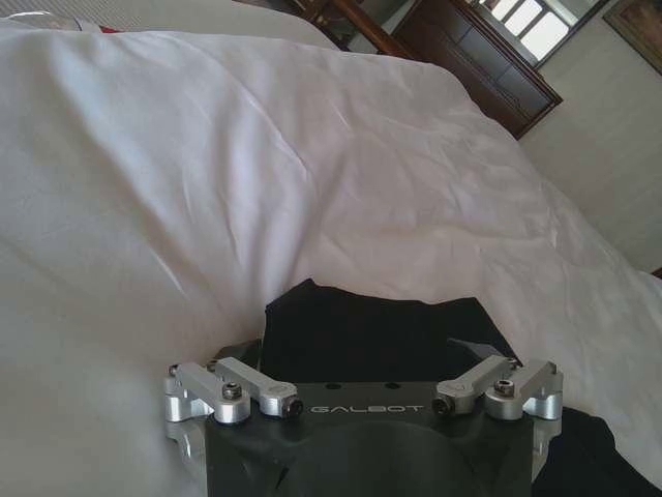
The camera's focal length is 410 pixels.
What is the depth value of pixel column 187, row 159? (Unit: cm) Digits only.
20.0
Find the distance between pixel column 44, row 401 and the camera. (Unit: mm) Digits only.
114
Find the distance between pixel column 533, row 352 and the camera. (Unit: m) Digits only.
0.357
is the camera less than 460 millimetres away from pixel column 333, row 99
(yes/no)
Yes.
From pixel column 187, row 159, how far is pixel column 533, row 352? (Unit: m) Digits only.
0.321
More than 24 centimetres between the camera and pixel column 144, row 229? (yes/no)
No.
